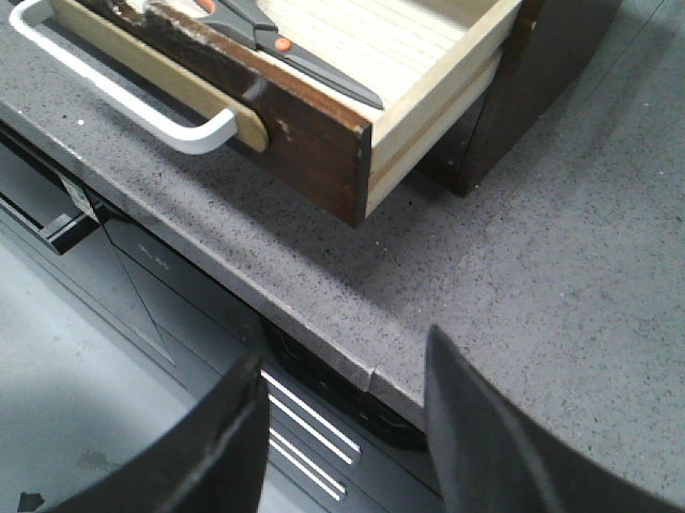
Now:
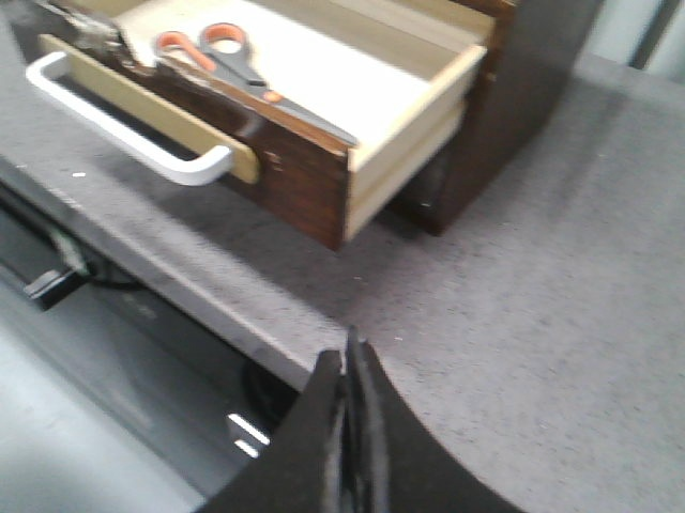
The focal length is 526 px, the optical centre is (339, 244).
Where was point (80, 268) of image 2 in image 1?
[92, 213]
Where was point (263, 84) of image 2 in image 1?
[273, 29]
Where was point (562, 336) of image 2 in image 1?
[594, 310]
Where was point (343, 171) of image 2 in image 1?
[360, 148]
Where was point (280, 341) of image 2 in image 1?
[293, 311]
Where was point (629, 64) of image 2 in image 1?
out of view
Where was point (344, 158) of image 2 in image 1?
[361, 135]
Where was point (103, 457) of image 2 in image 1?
[128, 386]
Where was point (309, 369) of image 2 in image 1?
[328, 341]
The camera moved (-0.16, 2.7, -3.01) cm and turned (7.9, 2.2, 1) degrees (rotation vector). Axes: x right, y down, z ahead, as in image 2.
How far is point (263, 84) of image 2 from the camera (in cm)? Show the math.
In image 1: (273, 29)
Lens distortion: small
Corrected for the turn = (273, 29) rotated by (-7.9, -2.2, -1) degrees = (253, 110)
Disparity in y = 110 - 84 = 26 px
Pixels from centre = 110 - 244 = -134 px
Depth = (focal length * move down - pixels from centre * move ahead) / disparity = (526 * 2.7 - (-134) * (-3.01)) / 26 = (1420.2 - 403.34) / 26 = 1016.86 / 26 = 39.1 cm
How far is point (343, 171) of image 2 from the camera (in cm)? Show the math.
In image 1: (360, 148)
Lens distortion: small
Corrected for the turn = (360, 148) rotated by (-7.9, -2.2, -1) degrees = (339, 221)
Disparity in y = 221 - 171 = 50 px
Pixels from centre = 221 - 244 = -23 px
Depth = (focal length * move down - pixels from centre * move ahead) / disparity = (526 * 2.7 - (-23) * (-3.01)) / 50 = (1420.2 - 69.23) / 50 = 1350.97 / 50 = 27.0 cm
